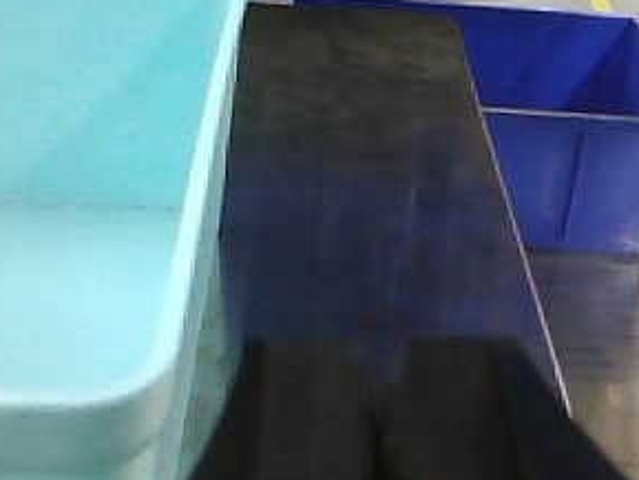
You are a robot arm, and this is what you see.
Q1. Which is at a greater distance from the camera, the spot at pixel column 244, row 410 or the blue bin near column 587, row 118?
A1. blue bin near column 587, row 118

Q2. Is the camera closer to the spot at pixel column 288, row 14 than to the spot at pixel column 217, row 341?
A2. No

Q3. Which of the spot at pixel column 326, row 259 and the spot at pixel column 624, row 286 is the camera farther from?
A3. spot at pixel column 624, row 286

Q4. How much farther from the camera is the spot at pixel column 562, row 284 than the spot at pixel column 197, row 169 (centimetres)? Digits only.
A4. 91.8

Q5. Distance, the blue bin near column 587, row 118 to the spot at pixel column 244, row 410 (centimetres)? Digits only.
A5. 106.1

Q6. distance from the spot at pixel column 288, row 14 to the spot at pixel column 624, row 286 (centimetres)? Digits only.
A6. 67.2

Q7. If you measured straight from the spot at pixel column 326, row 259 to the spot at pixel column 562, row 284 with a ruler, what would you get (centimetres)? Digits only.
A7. 80.6

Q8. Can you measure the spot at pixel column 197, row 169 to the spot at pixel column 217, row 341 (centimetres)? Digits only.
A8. 12.2

